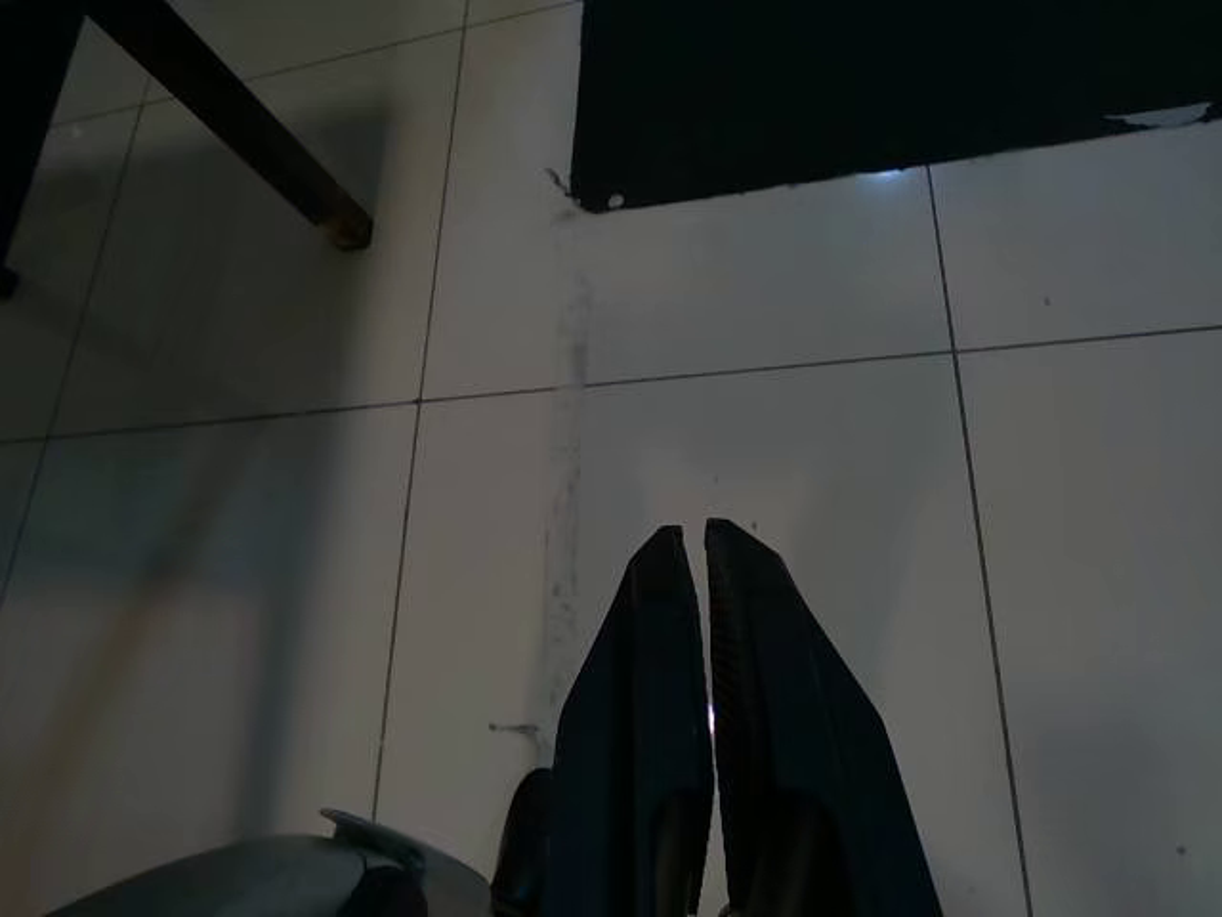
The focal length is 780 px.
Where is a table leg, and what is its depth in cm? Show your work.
Position in the image: (270, 161)
Endpoints: (217, 136), (255, 95)
Size in pixels = √((255 − 217)² + (136 − 95)²) = 56 px
True size ≈ 5.6 cm
Depth = focal length × true size ÷ size in pixels = 780 × 5.6 ÷ 56 = 78.0 cm
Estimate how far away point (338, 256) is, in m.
0.96
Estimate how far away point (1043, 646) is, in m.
0.61
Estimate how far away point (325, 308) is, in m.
0.94
